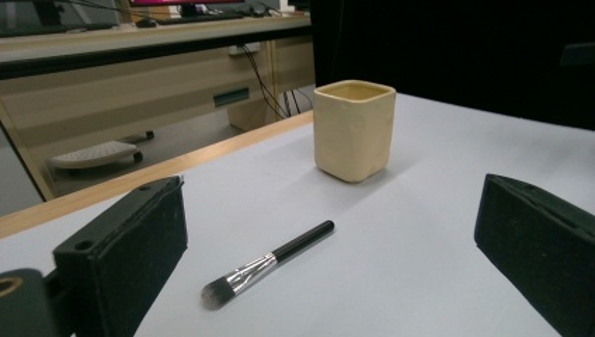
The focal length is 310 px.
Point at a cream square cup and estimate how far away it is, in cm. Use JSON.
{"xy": [354, 103], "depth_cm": 33.2}
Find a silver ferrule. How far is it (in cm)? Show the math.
Position in the image: (249, 273)
Edge pixels: (230, 285), (274, 256)
Size in pixels = √((274 − 230)² + (285 − 256)²) = 53 px
Physical size ≈ 4.5 cm
Distance from the camera = focal length × physical size ÷ size in pixels = 310 × 4.5 ÷ 53 = 26.3 cm
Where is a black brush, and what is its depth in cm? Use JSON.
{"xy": [228, 285], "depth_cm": 24.9}
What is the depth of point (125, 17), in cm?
163.4
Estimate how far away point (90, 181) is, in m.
1.61
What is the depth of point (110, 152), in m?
1.70
